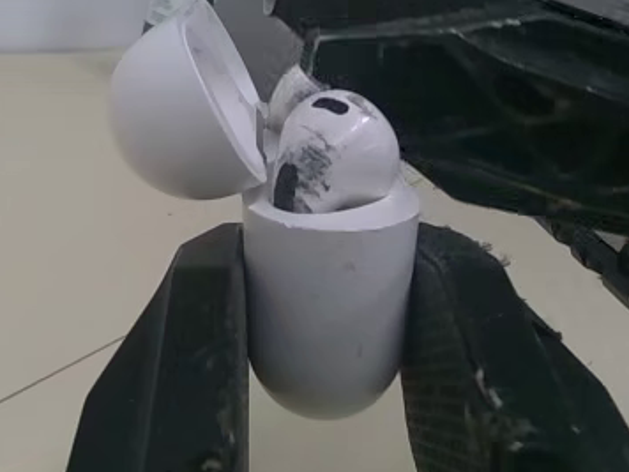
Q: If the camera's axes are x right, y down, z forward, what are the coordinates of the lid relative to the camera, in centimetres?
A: (-0.9, -0.8, 7.3)
